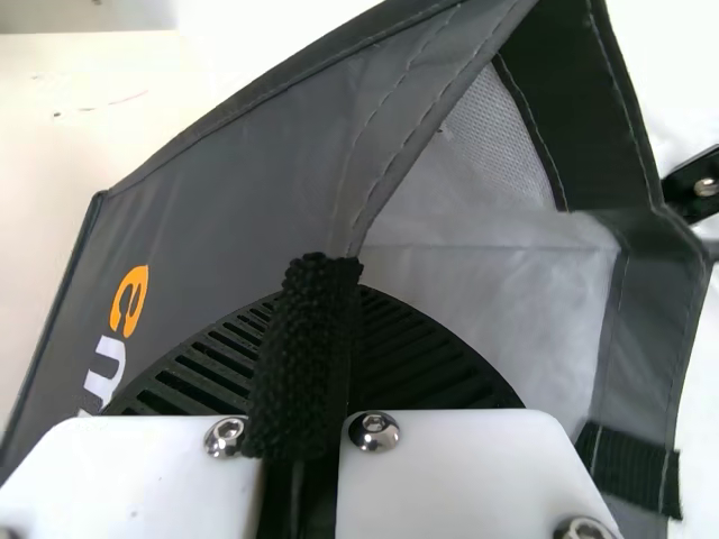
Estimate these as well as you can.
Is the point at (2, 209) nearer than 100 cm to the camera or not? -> yes
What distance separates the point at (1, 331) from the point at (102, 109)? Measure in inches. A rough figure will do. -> about 12 in
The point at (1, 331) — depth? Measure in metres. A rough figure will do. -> about 0.42 m
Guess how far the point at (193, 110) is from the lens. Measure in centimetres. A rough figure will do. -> about 64 cm
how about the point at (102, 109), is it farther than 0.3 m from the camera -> yes
